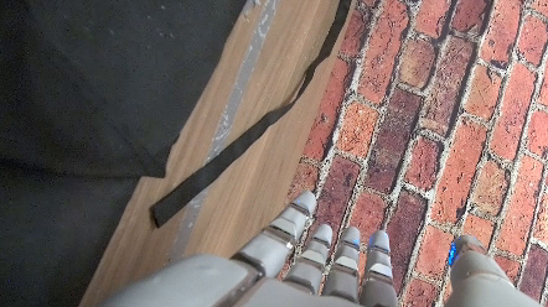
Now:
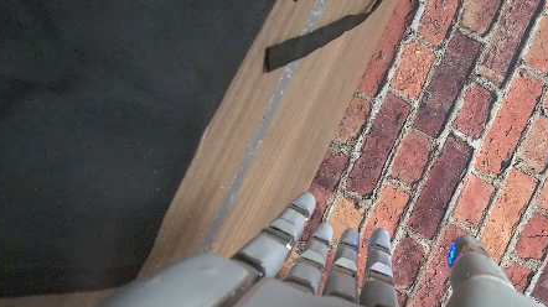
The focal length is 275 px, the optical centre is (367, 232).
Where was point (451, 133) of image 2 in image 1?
[404, 187]
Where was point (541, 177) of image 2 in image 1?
[497, 220]
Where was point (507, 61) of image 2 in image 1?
[449, 111]
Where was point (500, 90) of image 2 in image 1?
[446, 140]
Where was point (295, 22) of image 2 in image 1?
[191, 161]
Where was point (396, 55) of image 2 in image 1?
[338, 117]
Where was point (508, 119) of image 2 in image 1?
[458, 166]
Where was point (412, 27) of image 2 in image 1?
[351, 88]
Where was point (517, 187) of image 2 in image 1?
[475, 232]
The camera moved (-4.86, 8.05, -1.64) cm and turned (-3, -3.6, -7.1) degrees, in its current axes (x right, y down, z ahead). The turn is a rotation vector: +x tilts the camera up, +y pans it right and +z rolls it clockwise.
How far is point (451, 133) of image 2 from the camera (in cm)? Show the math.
In image 1: (404, 187)
Lens distortion: small, but non-square pixels can throw off triangulation
Estimated depth ≈ 52.1 cm
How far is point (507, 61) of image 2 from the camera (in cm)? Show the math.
In image 1: (449, 111)
Lens distortion: small, but non-square pixels can throw off triangulation
Estimated depth ≈ 51.5 cm
